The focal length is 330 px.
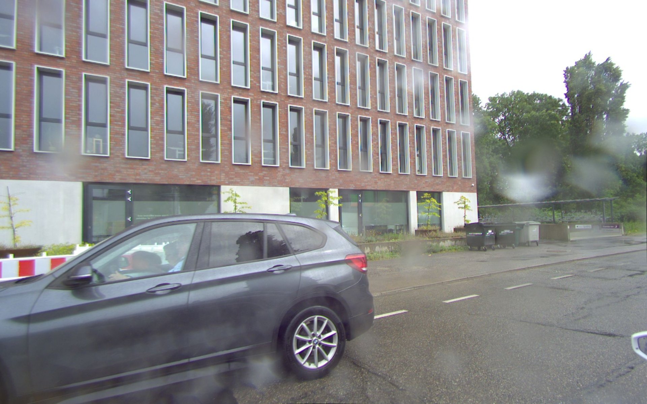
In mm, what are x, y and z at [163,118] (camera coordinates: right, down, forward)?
(-6561, -3349, 13408)

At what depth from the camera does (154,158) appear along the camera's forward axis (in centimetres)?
1323

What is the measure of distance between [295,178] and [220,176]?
3516 mm

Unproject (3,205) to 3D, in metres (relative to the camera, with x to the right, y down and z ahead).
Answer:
(-9.28, 0.03, 9.56)

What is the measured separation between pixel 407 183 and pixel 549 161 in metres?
46.0

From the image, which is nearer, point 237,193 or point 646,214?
point 237,193

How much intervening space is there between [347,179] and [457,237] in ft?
21.0

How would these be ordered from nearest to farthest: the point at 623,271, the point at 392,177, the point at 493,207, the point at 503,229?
the point at 623,271 < the point at 503,229 < the point at 392,177 < the point at 493,207

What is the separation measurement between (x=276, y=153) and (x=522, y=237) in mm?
13967

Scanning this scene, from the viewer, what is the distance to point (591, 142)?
2134 inches

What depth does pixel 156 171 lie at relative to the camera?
43.4ft

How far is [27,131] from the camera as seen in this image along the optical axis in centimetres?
1137

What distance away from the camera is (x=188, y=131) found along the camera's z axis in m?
13.9

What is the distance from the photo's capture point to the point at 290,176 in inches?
627

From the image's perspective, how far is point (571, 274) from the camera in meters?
8.12

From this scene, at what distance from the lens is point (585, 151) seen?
178 feet

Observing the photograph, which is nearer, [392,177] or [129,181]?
[129,181]

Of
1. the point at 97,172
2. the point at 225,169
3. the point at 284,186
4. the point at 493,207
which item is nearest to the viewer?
the point at 97,172

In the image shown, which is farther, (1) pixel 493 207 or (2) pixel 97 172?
(1) pixel 493 207

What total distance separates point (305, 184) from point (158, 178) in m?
6.46

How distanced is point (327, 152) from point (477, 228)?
8142 mm

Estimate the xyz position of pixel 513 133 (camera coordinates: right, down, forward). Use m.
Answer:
(31.06, -11.34, 54.93)

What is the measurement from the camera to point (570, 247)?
1569 centimetres
